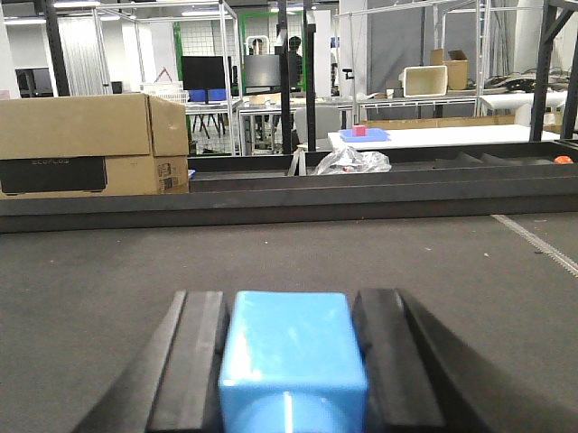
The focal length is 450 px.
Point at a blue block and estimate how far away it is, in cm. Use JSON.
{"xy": [291, 348], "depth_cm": 8.7}
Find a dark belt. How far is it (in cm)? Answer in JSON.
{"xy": [108, 262], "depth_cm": 83.6}
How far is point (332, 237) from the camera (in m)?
0.893
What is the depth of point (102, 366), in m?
0.540
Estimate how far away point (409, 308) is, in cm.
10.3
